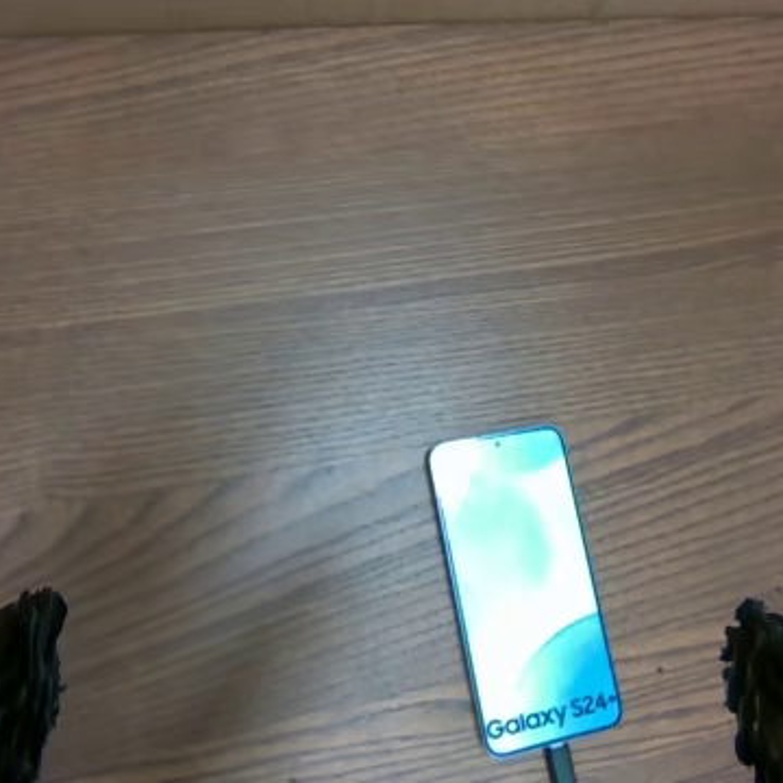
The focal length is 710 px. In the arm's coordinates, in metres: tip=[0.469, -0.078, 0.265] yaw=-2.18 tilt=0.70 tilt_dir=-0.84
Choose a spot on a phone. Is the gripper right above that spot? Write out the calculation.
Phone: pixel (547, 699)
Going straight down, the gripper lands at: (295, 574)
Error right in the image ≈ 0.126 m
Error up in the image ≈ -0.061 m
Image right, in the arm's axes = (cos(yaw), sin(yaw)) = (cos(-2.18), sin(-2.18)) = (-0.572, -0.820)
Image up, in the arm's axes = (-sin(yaw), cos(yaw)) = (0.820, -0.572)
Move = error right × image right + error up × image up = 0.126 × (-0.572, -0.820) + (-0.061) × (0.820, -0.572) = (-0.122, -0.068) m
Target = tip + move = (0.469, -0.078) + (-0.122, -0.068) = (0.347, -0.146) m
Distance to move = √((-0.122)² + (-0.068)²) = 0.140 m
Lined up (within 0.02 m)? 0.140 ≥ 0.02, so no
